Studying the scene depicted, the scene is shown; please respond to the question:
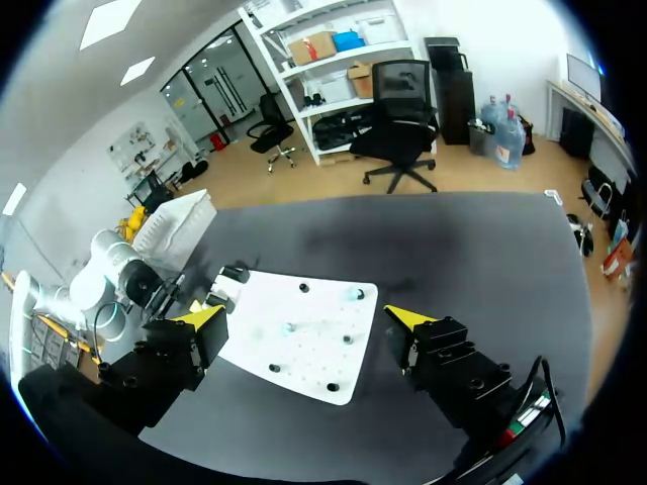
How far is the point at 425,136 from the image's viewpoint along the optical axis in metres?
1.091

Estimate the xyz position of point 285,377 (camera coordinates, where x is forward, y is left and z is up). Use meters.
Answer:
(0.223, 0.032, -0.177)

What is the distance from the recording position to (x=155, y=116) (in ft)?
10.517

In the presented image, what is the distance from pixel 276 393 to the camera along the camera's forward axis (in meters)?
0.215

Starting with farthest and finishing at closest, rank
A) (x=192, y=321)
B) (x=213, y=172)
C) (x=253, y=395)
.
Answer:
(x=213, y=172) > (x=253, y=395) > (x=192, y=321)

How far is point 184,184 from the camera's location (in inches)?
145.73

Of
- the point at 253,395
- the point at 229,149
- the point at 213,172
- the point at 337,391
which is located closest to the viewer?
the point at 337,391

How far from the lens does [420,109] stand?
1.187 meters

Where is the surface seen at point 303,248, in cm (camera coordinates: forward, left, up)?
(36.7, 1.3, -2.2)

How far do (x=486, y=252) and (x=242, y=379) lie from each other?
388 mm

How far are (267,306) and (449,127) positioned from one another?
206.3cm

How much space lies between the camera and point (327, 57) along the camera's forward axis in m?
1.188

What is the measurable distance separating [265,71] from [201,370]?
409.7 cm

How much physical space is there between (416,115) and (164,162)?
4660mm

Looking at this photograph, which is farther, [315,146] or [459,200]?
[315,146]

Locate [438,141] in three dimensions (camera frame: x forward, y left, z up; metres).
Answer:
(1.649, -1.214, 0.897)

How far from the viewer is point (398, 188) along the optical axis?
143.2 cm

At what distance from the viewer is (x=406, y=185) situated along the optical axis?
4.681ft

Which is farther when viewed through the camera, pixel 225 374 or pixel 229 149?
pixel 229 149

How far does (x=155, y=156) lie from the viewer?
11.225 ft

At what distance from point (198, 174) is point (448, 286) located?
433.2 centimetres

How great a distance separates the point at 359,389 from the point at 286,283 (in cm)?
18.9

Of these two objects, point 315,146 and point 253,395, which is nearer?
point 253,395
